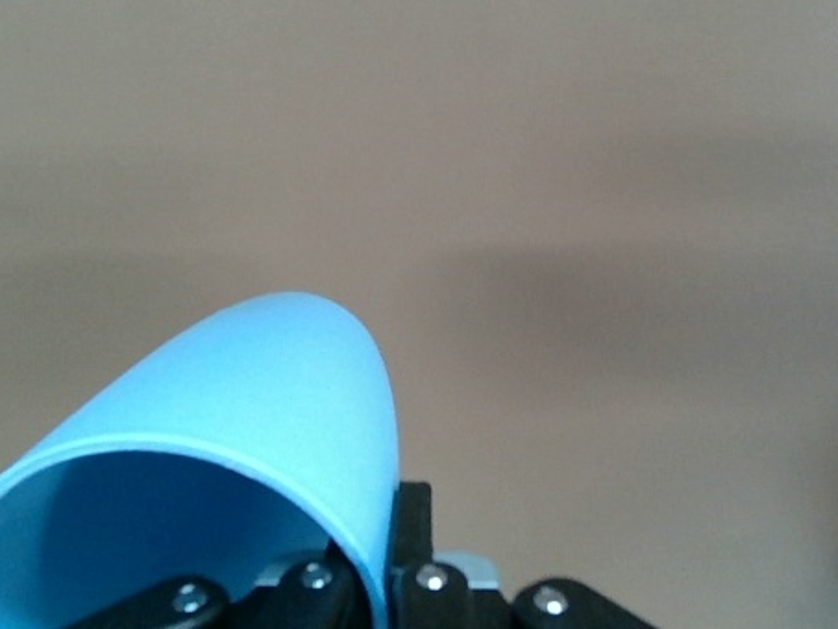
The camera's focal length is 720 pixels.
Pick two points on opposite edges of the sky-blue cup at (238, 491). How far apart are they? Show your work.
Physical size ~ 6.6 cm
Edges: (6, 471), (391, 505)
Size in the image = sqrt((391 - 6)**2 + (505 - 471)**2) = 386 px
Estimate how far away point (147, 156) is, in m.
0.35
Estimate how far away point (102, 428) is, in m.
0.11
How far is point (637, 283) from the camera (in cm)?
36.4
